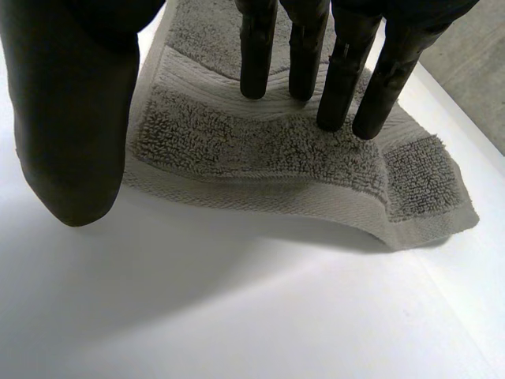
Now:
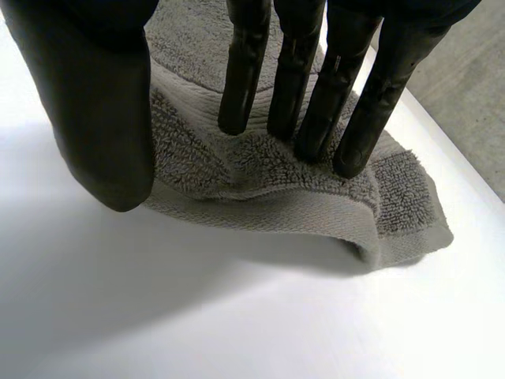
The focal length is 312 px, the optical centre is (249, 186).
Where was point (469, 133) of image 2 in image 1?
[495, 116]
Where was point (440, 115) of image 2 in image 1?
[463, 98]
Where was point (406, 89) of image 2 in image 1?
[428, 73]
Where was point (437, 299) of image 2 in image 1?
[466, 275]
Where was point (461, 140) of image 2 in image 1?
[486, 123]
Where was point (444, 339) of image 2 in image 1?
[474, 313]
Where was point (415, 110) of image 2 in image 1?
[438, 95]
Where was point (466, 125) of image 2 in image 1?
[491, 107]
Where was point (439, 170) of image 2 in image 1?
[463, 154]
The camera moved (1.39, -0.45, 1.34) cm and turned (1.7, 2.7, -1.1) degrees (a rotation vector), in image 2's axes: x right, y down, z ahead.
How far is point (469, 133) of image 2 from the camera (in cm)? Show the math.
Same point in image 1: (495, 116)
Lens distortion: small
Corrected for the turn = (495, 116) rotated by (-1.7, -2.7, 1.1) degrees = (472, 132)
Disparity in x = 472 - 469 = 3 px, too small to triangulate
Depth by eye ≈ 60.7 cm
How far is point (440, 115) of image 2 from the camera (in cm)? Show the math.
Same point in image 1: (463, 98)
Lens distortion: small
Corrected for the turn = (463, 98) rotated by (-1.7, -2.7, 1.1) degrees = (442, 114)
Disparity in x = 442 - 440 = 2 px, too small to triangulate
Depth by eye ≈ 64.1 cm
